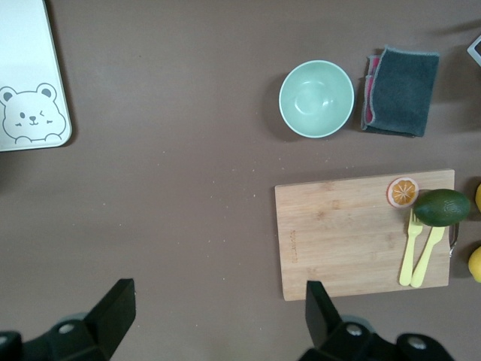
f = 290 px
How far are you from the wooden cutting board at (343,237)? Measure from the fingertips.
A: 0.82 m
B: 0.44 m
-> B
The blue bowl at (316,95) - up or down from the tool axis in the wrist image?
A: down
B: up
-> B
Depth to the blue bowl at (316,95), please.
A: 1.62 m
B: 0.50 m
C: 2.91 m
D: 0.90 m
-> B
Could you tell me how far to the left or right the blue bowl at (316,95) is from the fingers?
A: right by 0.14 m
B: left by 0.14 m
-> A
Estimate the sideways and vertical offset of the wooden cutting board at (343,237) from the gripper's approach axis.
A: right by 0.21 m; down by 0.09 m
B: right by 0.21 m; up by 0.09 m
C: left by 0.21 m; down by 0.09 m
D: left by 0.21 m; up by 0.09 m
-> A
